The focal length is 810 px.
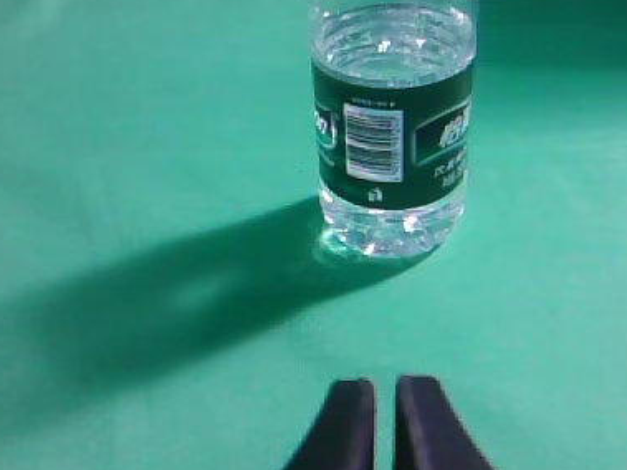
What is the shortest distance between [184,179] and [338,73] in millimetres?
133

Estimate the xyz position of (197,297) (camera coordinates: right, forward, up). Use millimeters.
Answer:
(-45, 326, -24)

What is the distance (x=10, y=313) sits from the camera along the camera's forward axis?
12.87 inches

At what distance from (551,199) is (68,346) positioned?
20.9cm

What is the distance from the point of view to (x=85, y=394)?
29.4 centimetres

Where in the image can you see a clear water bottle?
[391,88]

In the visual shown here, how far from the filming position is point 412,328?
0.999 feet

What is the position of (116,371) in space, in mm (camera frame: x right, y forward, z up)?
(-70, 300, -49)

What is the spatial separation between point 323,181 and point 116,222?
0.102 metres

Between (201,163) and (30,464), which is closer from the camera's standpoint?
(30,464)

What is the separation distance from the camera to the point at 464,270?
0.326m

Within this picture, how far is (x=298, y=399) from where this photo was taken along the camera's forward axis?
0.931 ft

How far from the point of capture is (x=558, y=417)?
0.269m

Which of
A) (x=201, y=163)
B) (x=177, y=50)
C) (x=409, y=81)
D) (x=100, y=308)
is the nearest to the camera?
(x=409, y=81)

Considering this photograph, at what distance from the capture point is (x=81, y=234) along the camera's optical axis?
36.0cm

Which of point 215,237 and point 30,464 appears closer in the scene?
point 30,464

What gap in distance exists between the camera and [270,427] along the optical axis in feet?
0.906

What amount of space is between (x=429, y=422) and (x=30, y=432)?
21.8 centimetres
